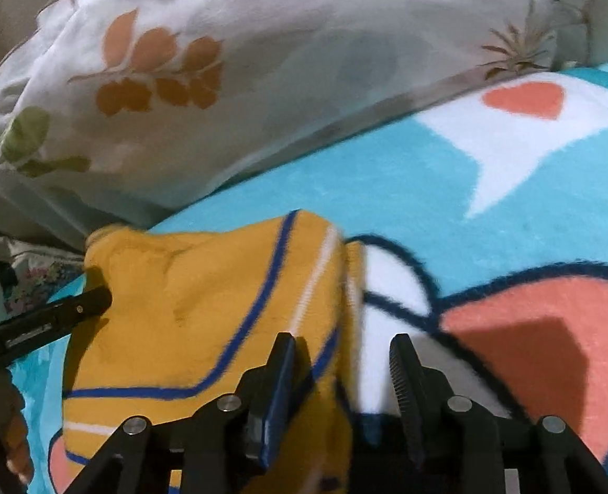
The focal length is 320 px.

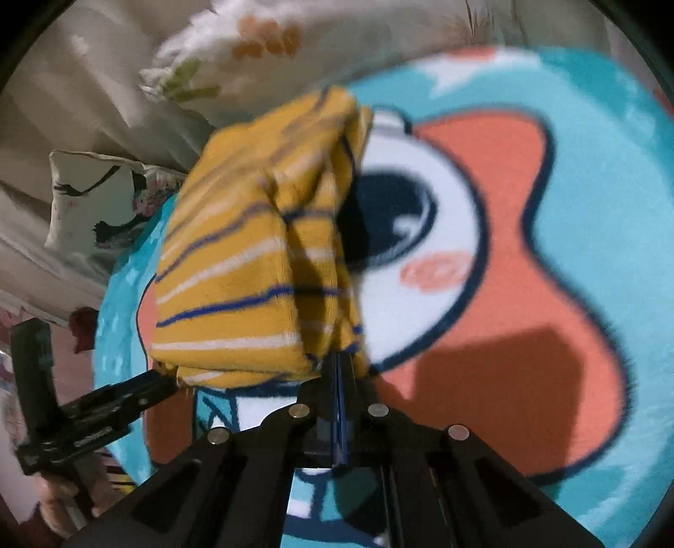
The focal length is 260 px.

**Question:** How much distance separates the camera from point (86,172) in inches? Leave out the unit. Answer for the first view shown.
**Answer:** 7.8

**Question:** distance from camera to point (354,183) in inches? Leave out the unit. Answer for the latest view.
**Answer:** 7.1

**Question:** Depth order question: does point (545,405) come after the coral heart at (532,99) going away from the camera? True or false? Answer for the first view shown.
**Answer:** false

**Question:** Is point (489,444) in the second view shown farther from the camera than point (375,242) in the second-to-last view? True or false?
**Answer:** false

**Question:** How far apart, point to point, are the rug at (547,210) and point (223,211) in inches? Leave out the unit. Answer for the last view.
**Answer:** 7.6

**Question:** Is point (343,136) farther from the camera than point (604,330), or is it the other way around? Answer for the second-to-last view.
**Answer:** point (343,136)

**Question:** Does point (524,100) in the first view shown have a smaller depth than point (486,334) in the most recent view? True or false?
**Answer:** false

